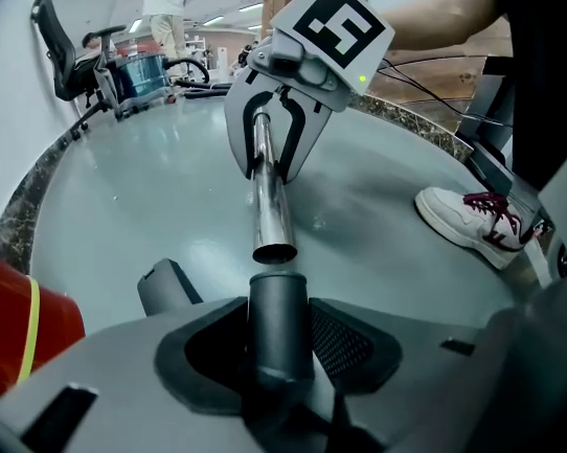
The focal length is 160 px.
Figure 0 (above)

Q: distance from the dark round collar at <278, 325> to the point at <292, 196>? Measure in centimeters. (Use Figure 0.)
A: 18.2
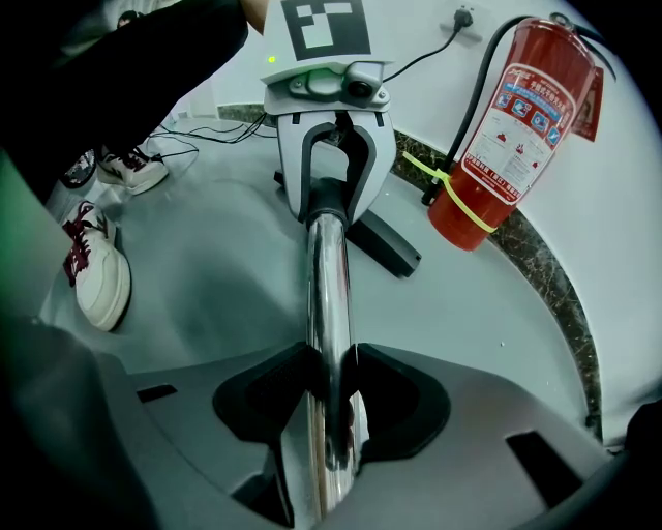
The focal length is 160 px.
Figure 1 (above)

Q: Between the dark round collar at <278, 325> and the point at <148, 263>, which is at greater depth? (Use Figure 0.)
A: point at <148, 263>
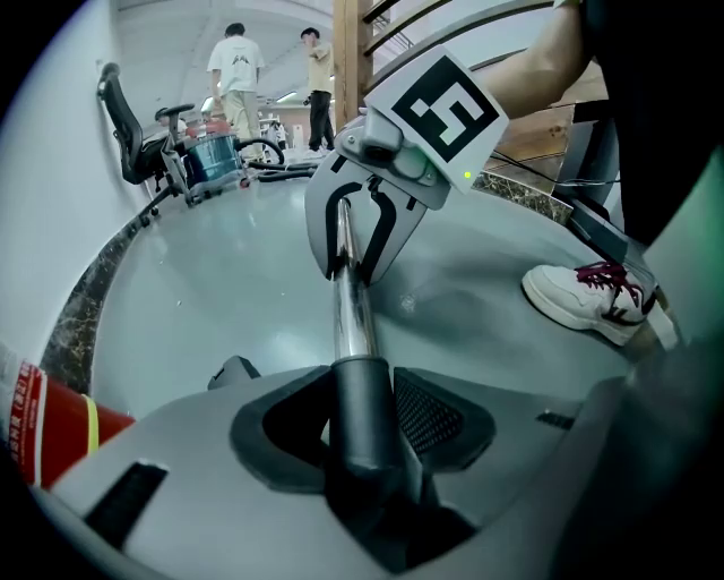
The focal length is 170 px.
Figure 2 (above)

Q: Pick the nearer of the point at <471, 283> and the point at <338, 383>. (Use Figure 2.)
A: point at <338, 383>
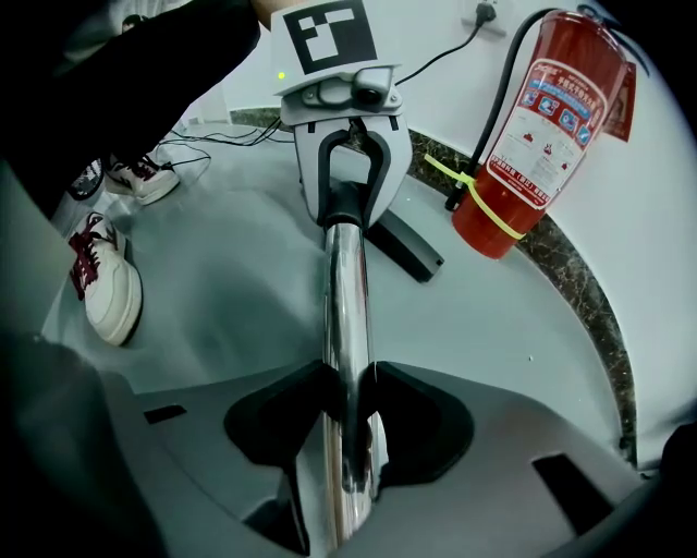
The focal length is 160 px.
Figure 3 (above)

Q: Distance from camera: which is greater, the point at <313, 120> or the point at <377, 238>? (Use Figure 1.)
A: point at <377, 238>
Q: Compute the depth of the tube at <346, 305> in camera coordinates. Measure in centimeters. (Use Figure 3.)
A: 10.9
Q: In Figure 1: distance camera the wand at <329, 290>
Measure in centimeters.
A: 10.8
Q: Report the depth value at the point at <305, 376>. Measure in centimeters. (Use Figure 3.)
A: 7.9
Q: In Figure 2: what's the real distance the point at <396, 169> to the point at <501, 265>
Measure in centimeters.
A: 28.2
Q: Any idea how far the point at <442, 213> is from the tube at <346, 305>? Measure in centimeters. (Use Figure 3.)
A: 29.7
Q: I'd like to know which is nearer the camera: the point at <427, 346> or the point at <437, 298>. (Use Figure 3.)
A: point at <427, 346>
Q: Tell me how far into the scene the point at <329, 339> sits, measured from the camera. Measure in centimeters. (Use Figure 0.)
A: 7.0
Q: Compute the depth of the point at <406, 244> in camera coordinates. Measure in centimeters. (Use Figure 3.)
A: 18.3
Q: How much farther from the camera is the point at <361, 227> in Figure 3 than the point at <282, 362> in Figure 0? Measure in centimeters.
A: 8.2
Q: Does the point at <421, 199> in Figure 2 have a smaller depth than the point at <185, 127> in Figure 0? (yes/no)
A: Yes
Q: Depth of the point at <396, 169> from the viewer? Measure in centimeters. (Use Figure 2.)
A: 11.4
